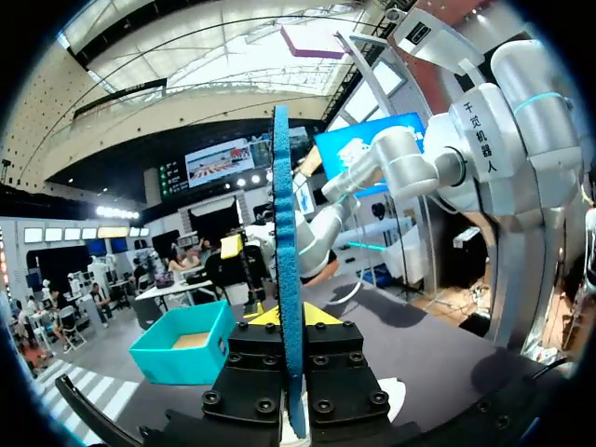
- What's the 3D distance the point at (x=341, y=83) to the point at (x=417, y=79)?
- 3442 mm.
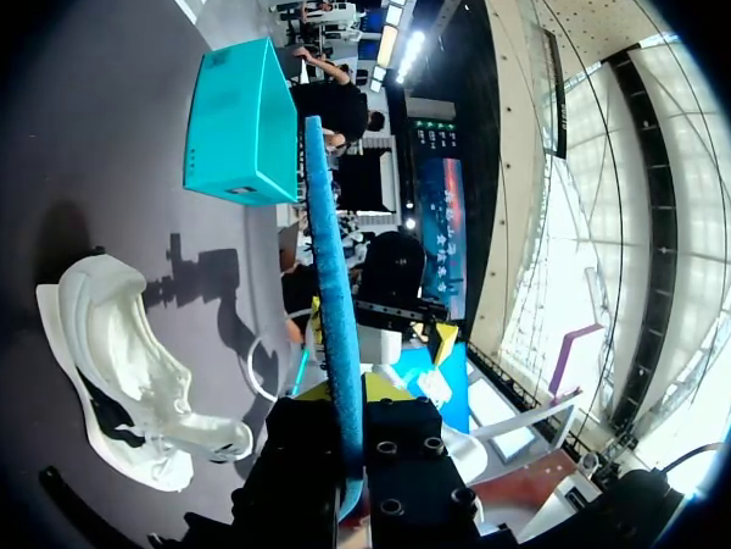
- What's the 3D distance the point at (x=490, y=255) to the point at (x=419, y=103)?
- 4297 mm.
